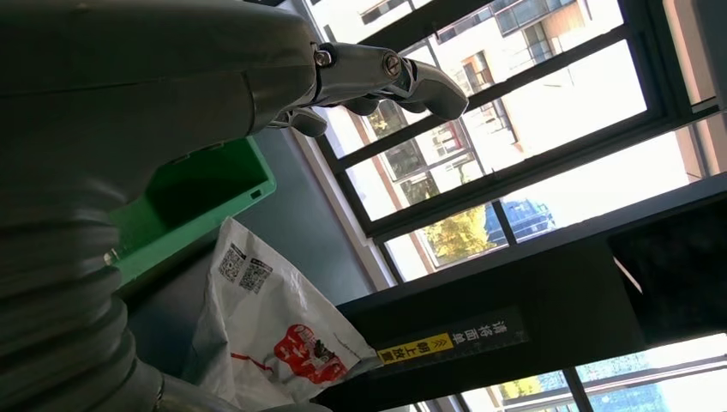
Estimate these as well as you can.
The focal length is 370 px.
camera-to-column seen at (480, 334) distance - 0.4 metres
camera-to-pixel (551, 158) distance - 2.8 metres
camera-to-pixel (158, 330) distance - 0.3 metres
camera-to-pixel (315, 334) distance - 0.4 metres
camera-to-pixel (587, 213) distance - 3.0 metres
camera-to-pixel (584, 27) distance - 2.5 metres
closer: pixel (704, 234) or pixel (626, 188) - pixel (704, 234)
